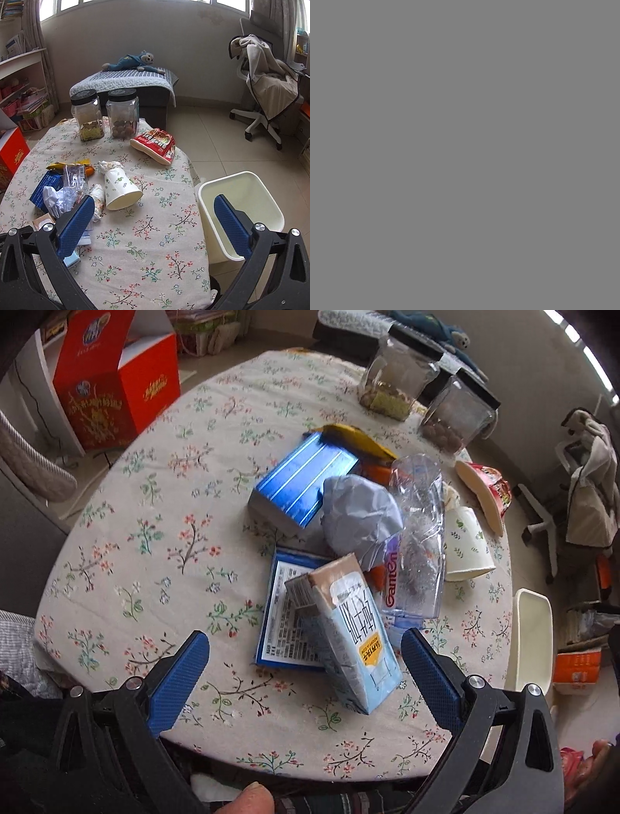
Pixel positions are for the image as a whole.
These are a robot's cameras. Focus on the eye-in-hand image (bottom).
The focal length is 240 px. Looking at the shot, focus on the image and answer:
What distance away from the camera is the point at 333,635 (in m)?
0.159

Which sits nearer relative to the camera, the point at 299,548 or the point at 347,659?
the point at 347,659

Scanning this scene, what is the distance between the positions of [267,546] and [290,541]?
0.91 inches

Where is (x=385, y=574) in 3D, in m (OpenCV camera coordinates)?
(0.072, 0.006, 0.205)

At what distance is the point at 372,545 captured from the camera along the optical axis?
0.181 metres

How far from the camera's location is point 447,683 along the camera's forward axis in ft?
0.228

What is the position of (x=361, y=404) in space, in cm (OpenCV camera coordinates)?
(9.7, -28.0, 33.6)

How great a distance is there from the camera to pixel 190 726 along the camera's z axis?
0.503ft

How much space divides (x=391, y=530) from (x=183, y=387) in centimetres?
95.1

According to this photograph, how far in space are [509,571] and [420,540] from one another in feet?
0.903

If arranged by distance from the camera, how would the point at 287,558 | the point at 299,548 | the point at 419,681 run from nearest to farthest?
1. the point at 419,681
2. the point at 287,558
3. the point at 299,548

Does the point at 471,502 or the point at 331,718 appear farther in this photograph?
the point at 471,502

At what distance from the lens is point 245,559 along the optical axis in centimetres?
21.0

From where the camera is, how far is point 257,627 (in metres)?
0.195

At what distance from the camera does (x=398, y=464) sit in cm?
20.5

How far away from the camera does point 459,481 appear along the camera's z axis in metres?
0.333

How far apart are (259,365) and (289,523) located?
0.373 m

